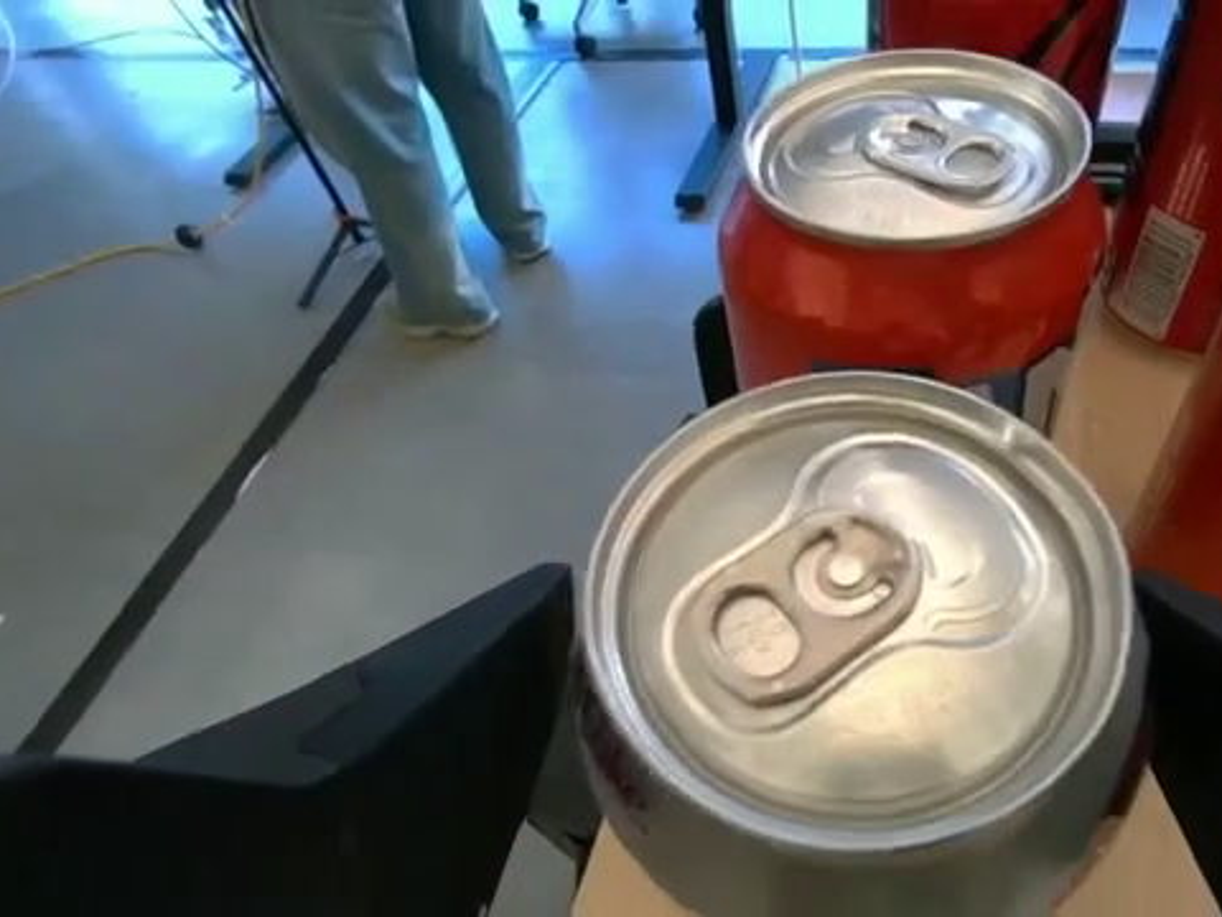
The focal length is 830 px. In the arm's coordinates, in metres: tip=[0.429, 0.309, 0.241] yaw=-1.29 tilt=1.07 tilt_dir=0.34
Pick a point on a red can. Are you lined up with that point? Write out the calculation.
Red can: at (915, 217)
Where the gripper would land if lowered straight down: (814, 610)
Error right in the picture ≈ 0.019 m
Error up in the picture ≈ 0.045 m
Picture right, in the arm's axes = (cos(yaw), sin(yaw)) = (cos(-1.29), sin(-1.29)) = (0.277, -0.961)
Picture up, in the arm's axes = (-sin(yaw), cos(yaw)) = (0.961, 0.277)
Move = error right × picture right + error up × picture up = 0.019 × (0.277, -0.961) + 0.045 × (0.961, 0.277) = (0.049, -0.006) m
Goal = tip + move = (0.429, 0.309) + (0.049, -0.006) = (0.478, 0.303) m
Distance to move = √(0.049² + (-0.006)²) = 0.049 m
Lined up (within 0.02 m)? 0.049 ≥ 0.02, so no
